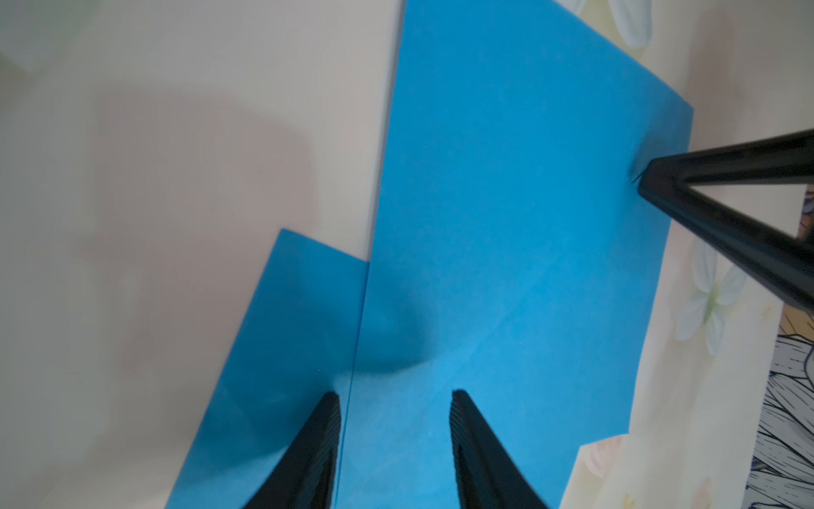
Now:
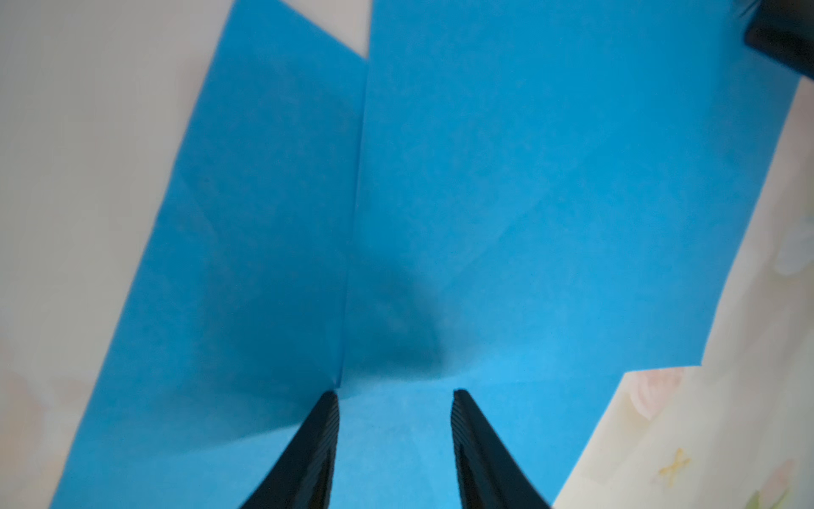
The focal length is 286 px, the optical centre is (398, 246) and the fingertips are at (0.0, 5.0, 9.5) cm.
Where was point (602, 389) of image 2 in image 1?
[563, 465]
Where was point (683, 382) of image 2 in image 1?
[623, 440]
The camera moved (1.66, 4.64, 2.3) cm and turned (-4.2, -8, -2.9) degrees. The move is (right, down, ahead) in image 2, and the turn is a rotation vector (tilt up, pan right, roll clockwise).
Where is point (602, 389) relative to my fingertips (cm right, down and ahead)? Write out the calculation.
Same point in image 1: (563, 465)
Lens distortion: small, but non-square pixels can throw off triangulation
Estimated depth ≈ 12.8 cm
Right of the camera ≈ 9.2 cm
Down from the camera ≈ 6.0 cm
Offset = (right, down, depth) - fingertips = (9.2, 6.0, 12.8) - (0.0, 5.0, 9.5) = (9.2, 1.0, 3.3) cm
Between the fingers? no
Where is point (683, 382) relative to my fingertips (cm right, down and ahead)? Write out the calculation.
Same point in image 1: (623, 440)
Lens distortion: small
Without the rotation = (623, 440) rotated by (4.2, 8, 2.9) degrees = (671, 446)
Parallax in y = 446 - 382 = 64 px
Pixels from centre = 446 - 246 = 200 px
Depth = (focal length * move down - pixels from centre * move ahead) / parallax = (286 * 4.64 - 200 * 2.3) / 64 = (1327.04 - 460) / 64 = 867.04 / 64 = 13.5 cm
Right of the camera ≈ 13.5 cm
Down from the camera ≈ 6.1 cm
Offset = (right, down, depth) - fingertips = (13.5, 6.1, 13.5) - (0.0, 5.0, 9.5) = (13.5, 1.1, 4.0) cm
Between the fingers? no
